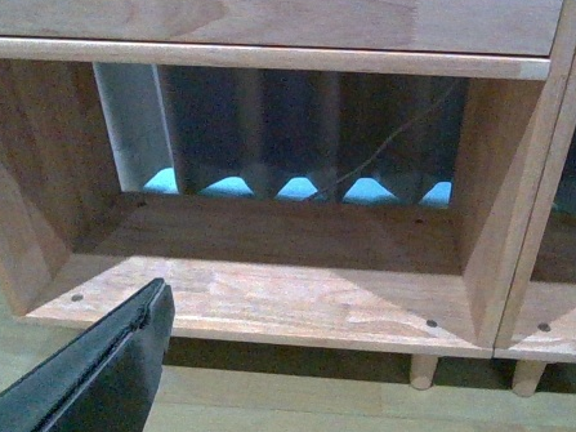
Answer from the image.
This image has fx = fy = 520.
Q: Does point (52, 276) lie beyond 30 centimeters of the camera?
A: Yep.
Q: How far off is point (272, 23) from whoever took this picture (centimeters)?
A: 39.8 centimeters.
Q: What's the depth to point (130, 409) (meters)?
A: 0.089 meters.
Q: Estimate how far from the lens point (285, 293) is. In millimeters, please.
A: 698 millimeters.
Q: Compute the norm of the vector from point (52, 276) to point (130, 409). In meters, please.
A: 0.686 meters.
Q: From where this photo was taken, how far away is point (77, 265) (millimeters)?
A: 746 millimeters.
